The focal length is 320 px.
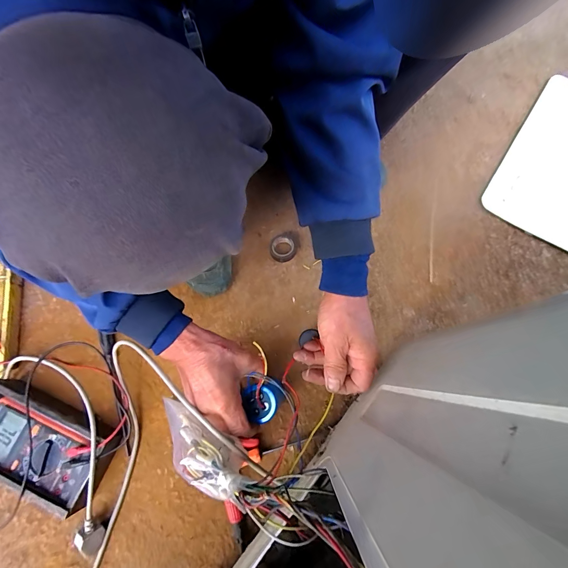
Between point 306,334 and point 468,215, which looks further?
point 468,215

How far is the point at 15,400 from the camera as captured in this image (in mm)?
457

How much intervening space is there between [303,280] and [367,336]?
22.3cm

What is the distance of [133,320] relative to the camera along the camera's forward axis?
35.2 centimetres

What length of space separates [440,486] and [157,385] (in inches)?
17.77

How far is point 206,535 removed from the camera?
0.443m

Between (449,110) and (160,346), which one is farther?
(449,110)

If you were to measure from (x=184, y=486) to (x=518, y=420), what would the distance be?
1.532 ft

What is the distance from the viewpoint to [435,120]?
2.116 feet

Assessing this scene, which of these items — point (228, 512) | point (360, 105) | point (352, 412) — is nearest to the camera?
point (360, 105)

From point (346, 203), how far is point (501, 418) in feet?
0.779

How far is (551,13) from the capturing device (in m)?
0.719

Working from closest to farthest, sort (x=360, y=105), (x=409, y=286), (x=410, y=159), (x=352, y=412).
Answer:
1. (x=360, y=105)
2. (x=352, y=412)
3. (x=409, y=286)
4. (x=410, y=159)

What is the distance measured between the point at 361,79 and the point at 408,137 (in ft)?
1.289

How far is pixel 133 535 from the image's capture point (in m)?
0.444

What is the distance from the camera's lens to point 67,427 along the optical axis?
0.437m

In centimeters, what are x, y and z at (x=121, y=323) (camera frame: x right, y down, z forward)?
(-17.9, 4.3, 35.0)

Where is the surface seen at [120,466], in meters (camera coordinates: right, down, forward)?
(-0.238, 0.266, 0.465)

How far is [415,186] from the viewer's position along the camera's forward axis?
0.608m

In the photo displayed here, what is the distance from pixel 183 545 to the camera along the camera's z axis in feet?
1.443

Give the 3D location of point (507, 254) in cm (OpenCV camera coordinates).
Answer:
(39.6, -5.2, 56.5)

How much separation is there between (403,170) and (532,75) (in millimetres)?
375

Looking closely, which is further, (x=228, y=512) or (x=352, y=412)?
(x=228, y=512)
